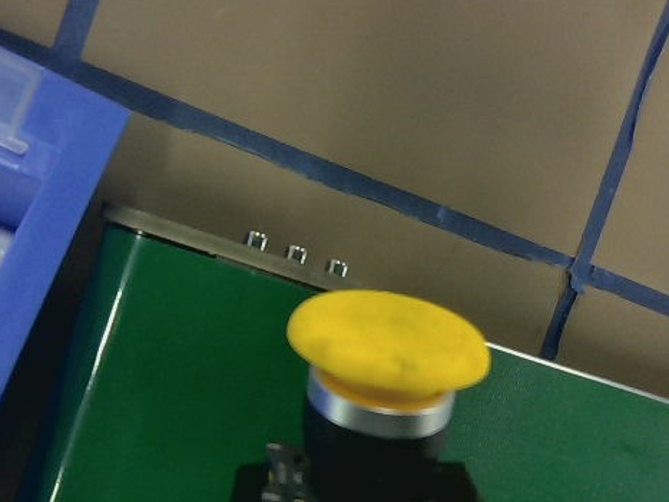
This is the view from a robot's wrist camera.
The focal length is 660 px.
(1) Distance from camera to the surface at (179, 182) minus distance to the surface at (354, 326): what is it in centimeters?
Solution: 11 centimetres.
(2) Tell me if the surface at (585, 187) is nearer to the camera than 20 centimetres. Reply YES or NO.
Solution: NO.
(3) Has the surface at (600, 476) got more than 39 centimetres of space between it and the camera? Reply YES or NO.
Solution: NO.
